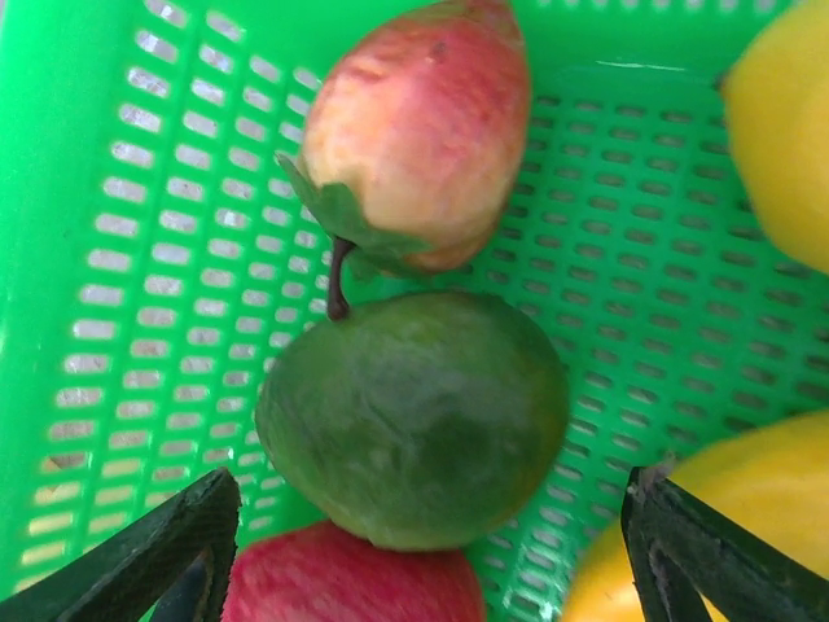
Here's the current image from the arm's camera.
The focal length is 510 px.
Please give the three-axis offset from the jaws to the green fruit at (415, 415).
left 0.003 m / up 0.010 m / forward 0.012 m
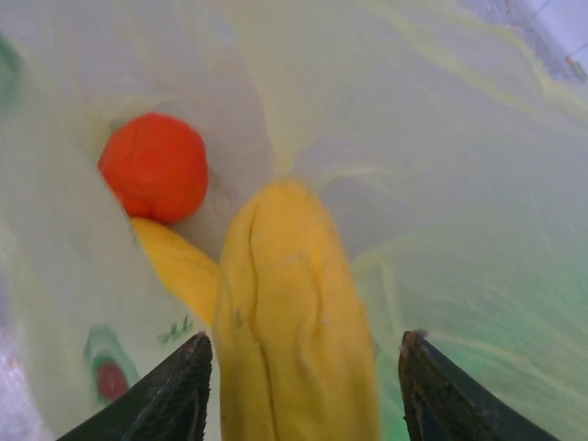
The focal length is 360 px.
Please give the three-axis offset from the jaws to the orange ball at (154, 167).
left 0.097 m / up 0.002 m / forward 0.154 m
